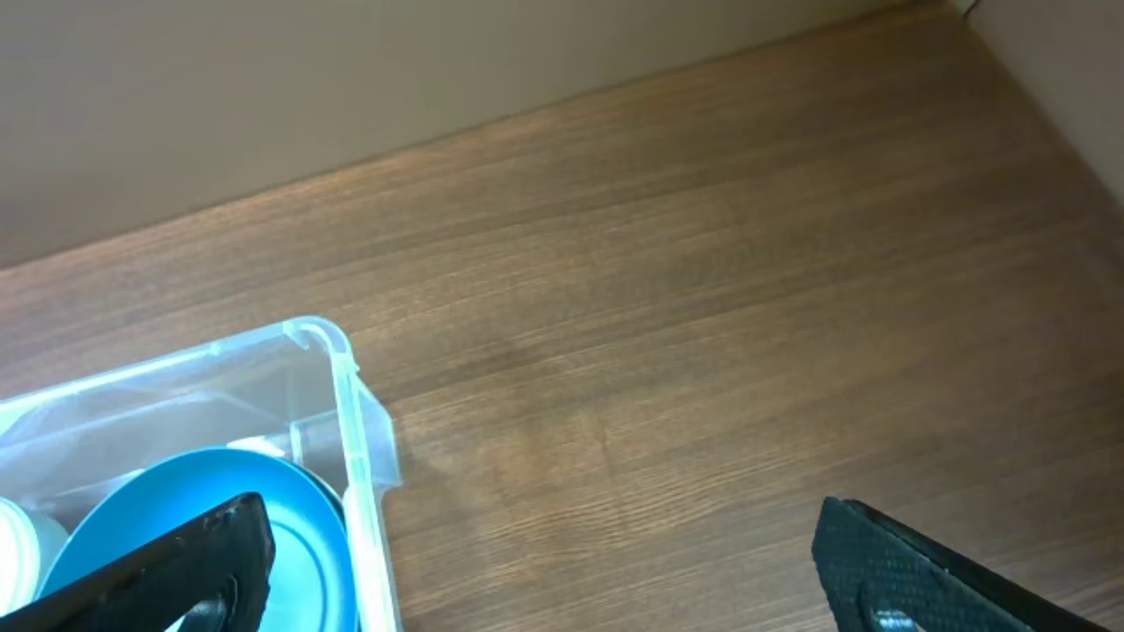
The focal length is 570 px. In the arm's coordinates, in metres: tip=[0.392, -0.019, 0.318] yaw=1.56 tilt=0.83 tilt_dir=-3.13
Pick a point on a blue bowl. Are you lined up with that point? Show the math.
Blue bowl: pixel (188, 483)
Where the gripper would land, going straight down: (566, 545)
Gap right in the picture ≈ -0.247 m
Gap up in the picture ≈ 0.033 m
Picture right, in the arm's axes = (cos(yaw), sin(yaw)) = (cos(1.56), sin(1.56)) = (0.011, 1.000)
Picture up, in the arm's axes = (-sin(yaw), cos(yaw)) = (-1.000, 0.011)
Move = gap right × picture right + gap up × picture up = -0.247 × (0.011, 1.000) + 0.033 × (-1.000, 0.011) = (-0.036, -0.247) m
Target = tip + move = (0.392, -0.019) + (-0.036, -0.247) = (0.356, -0.266) m
Distance to move = √((-0.036)² + (-0.247)²) = 0.250 m
Lined up (within 0.02 m)? 0.250 ≥ 0.02, so no
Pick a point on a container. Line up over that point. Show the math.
Container: pixel (259, 392)
Where the gripper would land, going straight down: (566, 545)
Gap right in the picture ≈ -0.201 m
Gap up in the picture ≈ 0.089 m
Picture right, in the arm's axes = (cos(yaw), sin(yaw)) = (cos(1.56), sin(1.56)) = (0.011, 1.000)
Picture up, in the arm's axes = (-sin(yaw), cos(yaw)) = (-1.000, 0.011)
Move = gap right × picture right + gap up × picture up = -0.201 × (0.011, 1.000) + 0.089 × (-1.000, 0.011) = (-0.091, -0.200) m
Target = tip + move = (0.392, -0.019) + (-0.091, -0.200) = (0.301, -0.219) m
Distance to move = √((-0.091)² + (-0.200)²) = 0.220 m
Lined up before the move (within 0.02 m)? 0.220 ≥ 0.02, so no
